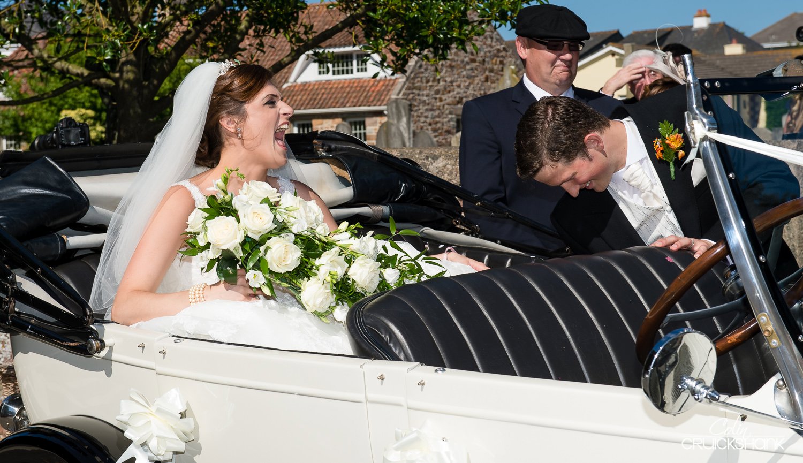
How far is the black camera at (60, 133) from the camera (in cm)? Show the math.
Opposite edges: (29, 146), (90, 139)
Actual size ≈ 30.7 cm
Size in pixels = √((90 - 29)² + (146 - 139)²) = 61 px
Focal length ≈ 770 px
Distance = focal length · actual size / size in pixels = 770 · 30.7 / 61 = 387.5 cm
